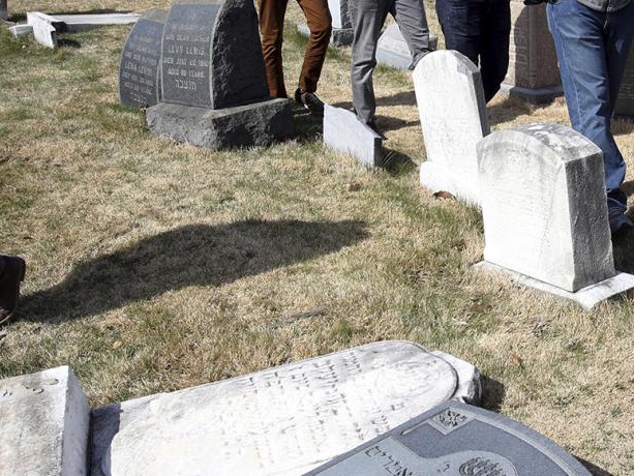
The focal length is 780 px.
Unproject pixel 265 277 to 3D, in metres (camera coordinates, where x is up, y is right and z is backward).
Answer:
(-0.20, -0.26, -3.97)

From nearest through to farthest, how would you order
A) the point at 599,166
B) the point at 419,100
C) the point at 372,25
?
the point at 599,166 → the point at 419,100 → the point at 372,25

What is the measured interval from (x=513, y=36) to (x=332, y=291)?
4.38 m

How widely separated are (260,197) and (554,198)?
217 centimetres

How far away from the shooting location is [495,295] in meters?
3.66

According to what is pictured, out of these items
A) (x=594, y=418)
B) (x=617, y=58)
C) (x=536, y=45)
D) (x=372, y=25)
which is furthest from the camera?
(x=536, y=45)

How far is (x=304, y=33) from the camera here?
34.4ft

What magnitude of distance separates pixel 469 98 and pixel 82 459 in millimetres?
2921

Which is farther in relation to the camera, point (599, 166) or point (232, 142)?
point (232, 142)

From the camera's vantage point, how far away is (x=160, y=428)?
2.67 m

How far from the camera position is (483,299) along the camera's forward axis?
12.0ft

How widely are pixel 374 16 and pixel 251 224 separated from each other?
212 cm

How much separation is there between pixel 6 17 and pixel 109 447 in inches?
447

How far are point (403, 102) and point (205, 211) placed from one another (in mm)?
3176

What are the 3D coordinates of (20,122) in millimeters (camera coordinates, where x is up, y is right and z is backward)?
(1028, -2646, -6990)

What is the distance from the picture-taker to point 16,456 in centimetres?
236

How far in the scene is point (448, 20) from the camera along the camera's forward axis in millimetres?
5633

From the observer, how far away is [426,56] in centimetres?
467

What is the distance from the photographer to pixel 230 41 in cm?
601

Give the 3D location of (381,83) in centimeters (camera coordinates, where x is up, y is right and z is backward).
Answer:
(161, 67, -816)

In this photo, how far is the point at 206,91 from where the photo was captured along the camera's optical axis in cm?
610

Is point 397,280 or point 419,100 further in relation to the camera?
point 419,100

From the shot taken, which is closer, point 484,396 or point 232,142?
point 484,396
